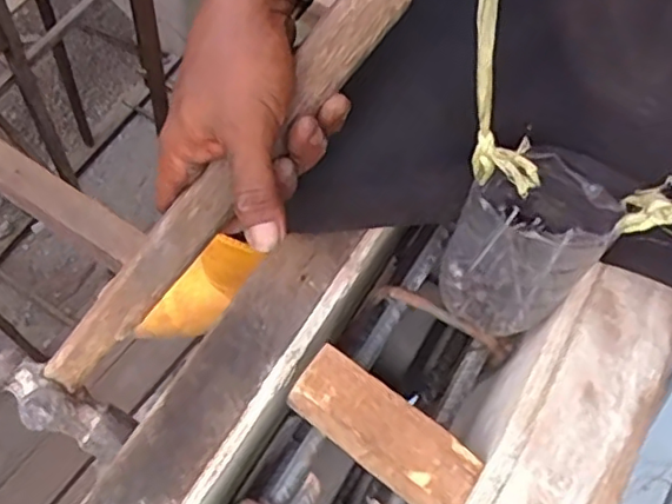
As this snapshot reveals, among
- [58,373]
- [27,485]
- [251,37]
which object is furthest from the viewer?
[27,485]

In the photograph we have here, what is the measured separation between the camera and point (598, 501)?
377 mm

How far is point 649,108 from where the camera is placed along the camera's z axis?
0.371 meters

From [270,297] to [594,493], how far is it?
0.195 metres

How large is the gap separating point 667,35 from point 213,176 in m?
0.235

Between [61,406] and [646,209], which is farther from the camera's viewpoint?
[61,406]

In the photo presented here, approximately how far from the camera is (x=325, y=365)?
1.279 feet

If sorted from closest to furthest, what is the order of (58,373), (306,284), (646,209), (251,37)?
(251,37)
(646,209)
(58,373)
(306,284)

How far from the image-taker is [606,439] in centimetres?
39.1

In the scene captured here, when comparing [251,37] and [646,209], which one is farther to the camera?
[646,209]

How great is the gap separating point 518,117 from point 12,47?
1.986 metres

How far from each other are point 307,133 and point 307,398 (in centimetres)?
14.4

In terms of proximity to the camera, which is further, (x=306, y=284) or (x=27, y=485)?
(x=27, y=485)

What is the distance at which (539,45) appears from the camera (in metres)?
0.369

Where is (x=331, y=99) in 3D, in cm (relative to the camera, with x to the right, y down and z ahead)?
(-0.3, -7.7, 35.0)

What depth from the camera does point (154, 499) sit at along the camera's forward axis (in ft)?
1.222

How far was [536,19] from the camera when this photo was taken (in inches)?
14.54

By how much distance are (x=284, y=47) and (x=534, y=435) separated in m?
0.235

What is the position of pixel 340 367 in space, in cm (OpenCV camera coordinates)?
(0.1, 6.4, 39.2)

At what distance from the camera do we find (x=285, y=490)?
16.18 inches

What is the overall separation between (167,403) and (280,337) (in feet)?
0.255

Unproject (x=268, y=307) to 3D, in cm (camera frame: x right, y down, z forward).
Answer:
(-4.2, 3.4, 42.6)

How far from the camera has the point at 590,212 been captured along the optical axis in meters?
0.412
